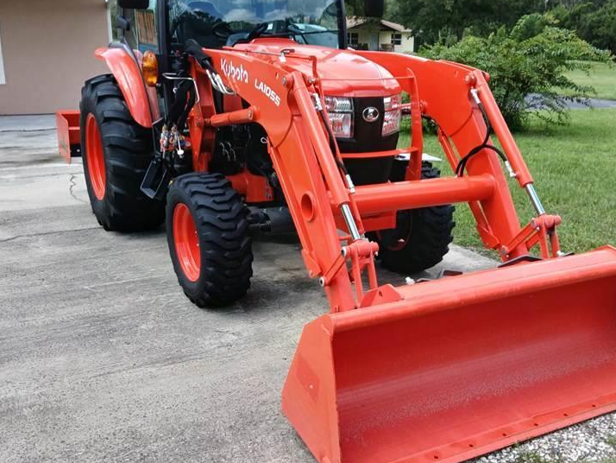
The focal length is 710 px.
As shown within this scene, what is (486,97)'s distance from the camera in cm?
401

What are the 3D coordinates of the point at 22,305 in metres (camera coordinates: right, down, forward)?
(-1.84, 0.48, 4.65)

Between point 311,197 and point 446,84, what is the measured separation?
1.38 m

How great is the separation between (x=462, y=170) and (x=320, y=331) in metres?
1.86

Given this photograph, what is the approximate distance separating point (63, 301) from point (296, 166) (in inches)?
81.4

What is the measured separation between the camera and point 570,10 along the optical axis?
59.1 metres

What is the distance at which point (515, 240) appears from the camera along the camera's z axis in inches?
150

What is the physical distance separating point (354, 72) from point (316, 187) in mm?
995

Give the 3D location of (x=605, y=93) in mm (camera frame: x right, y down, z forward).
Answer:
(9026, -4179, 21196)

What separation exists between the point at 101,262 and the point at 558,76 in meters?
8.83

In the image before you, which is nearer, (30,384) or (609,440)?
(609,440)

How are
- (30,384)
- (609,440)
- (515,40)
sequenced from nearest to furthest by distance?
(609,440), (30,384), (515,40)

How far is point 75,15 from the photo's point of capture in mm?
14094

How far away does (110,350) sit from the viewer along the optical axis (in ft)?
13.1

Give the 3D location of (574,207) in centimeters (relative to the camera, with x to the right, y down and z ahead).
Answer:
(260, -23, 678)

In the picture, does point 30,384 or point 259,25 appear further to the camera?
point 259,25

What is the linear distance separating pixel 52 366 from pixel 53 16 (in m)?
11.8

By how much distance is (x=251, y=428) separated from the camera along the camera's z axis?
125 inches

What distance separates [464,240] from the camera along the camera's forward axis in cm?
598

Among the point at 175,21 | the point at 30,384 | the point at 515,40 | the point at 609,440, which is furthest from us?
the point at 515,40

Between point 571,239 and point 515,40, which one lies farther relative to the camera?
point 515,40

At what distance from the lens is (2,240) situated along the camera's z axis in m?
6.08

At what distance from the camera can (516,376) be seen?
3.26 metres
